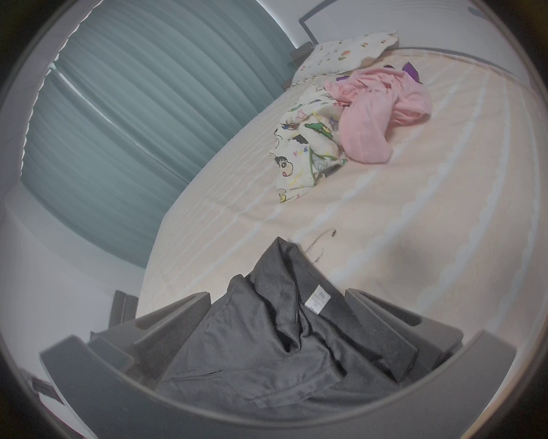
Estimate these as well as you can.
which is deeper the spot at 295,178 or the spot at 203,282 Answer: The spot at 203,282
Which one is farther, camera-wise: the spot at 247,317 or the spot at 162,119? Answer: The spot at 162,119
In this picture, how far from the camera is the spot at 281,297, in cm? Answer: ~16.3 cm
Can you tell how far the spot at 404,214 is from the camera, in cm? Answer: ~13.3 cm
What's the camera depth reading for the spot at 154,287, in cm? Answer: ~48.9 cm
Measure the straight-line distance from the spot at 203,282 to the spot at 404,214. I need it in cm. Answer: ~37.0 cm
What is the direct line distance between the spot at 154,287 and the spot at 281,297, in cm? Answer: ~63.9 cm
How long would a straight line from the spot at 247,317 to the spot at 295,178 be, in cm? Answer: ~22.1 cm
